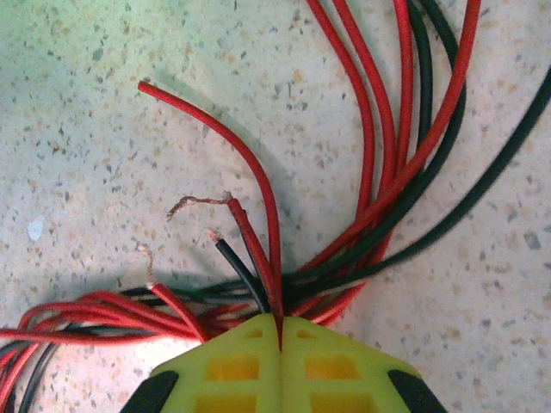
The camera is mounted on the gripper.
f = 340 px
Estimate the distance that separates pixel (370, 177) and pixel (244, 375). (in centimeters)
6.1
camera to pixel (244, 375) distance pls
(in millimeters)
72
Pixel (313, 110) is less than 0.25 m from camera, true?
yes
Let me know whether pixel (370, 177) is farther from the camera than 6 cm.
yes
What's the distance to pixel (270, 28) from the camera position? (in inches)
4.2
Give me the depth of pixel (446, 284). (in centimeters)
9.3
